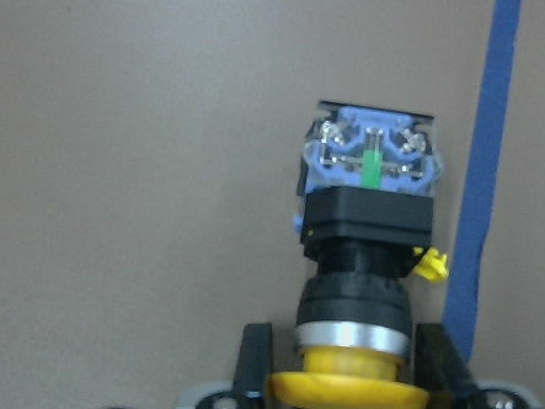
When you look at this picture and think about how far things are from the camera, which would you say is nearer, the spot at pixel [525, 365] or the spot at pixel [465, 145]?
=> spot at pixel [525, 365]
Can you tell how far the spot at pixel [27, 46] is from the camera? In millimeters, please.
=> 200
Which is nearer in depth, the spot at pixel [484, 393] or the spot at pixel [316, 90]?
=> spot at pixel [484, 393]
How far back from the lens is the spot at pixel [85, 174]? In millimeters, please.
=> 182
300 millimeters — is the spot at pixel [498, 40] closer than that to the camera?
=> Yes.
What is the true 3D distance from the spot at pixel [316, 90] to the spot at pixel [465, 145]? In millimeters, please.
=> 53
